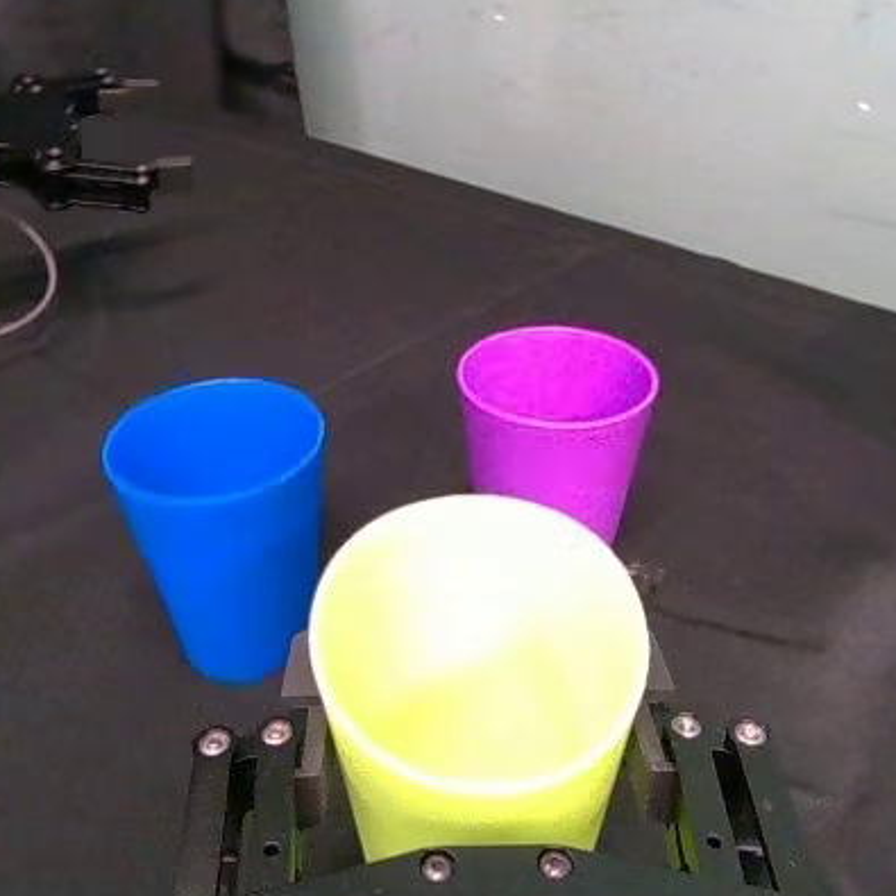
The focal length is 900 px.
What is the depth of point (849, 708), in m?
0.271
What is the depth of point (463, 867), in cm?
11.8
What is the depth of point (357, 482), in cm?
37.5
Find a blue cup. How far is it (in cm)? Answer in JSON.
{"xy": [214, 461], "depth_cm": 29.7}
